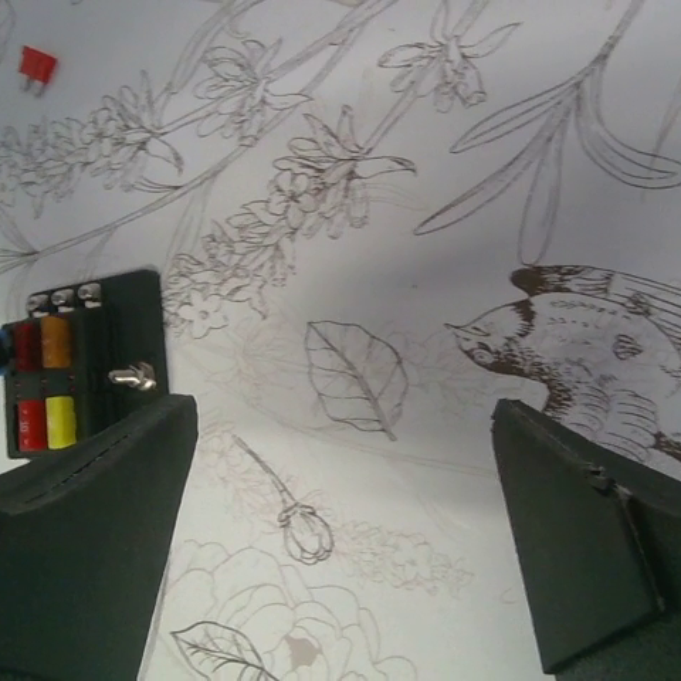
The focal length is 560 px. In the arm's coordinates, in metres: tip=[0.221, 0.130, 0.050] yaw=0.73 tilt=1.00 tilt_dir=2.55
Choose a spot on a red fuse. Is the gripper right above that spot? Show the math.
Red fuse: at (30, 410)
Where the gripper would land: (384, 405)
Offset right in the image ≈ -0.137 m
Offset up in the image ≈ -0.003 m
Image right, in the arm's axes = (cos(yaw), sin(yaw)) = (cos(0.73), sin(0.73)) = (0.745, 0.667)
Image up, in the arm's axes = (-sin(yaw), cos(yaw)) = (-0.667, 0.745)
Move = offset right × image right + offset up × image up = -0.137 × (0.745, 0.667) + (-0.003) × (-0.667, 0.745) = (-0.100, -0.094) m
New position = tip + move = (0.221, 0.130) + (-0.100, -0.094) = (0.121, 0.036) m
Length of the move = √((-0.100)² + (-0.094)²) = 0.137 m
Lined up (within 0.02 m)? 0.137 ≥ 0.02, so no
